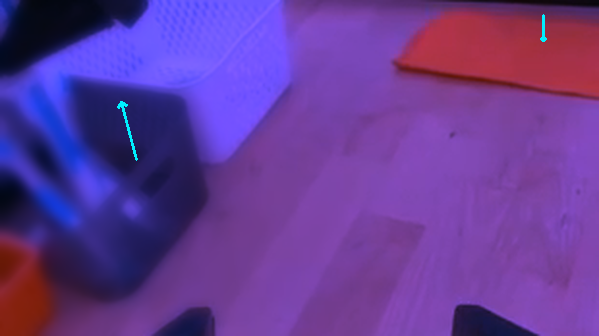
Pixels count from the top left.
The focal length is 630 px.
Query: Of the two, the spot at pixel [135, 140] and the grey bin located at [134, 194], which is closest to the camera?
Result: the grey bin located at [134, 194]
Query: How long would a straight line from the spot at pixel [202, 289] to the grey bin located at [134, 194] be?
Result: 7.8 centimeters
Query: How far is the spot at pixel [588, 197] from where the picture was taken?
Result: 40.7 centimeters
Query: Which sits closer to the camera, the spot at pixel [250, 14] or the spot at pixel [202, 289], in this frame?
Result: the spot at pixel [202, 289]
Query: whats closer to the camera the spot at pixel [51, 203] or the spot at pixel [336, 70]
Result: the spot at pixel [51, 203]
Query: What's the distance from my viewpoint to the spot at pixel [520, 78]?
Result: 50.8 centimeters
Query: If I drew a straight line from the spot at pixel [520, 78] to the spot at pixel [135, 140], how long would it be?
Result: 31.2 centimeters
